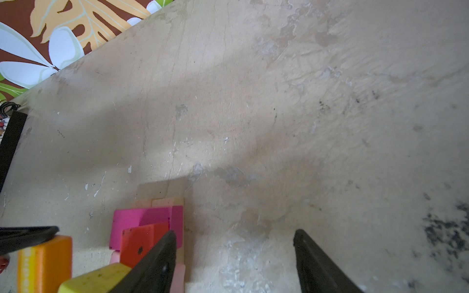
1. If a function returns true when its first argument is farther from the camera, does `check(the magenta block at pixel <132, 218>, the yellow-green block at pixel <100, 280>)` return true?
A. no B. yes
B.
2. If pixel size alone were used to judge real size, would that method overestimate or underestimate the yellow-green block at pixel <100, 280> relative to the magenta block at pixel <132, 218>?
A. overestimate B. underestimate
A.
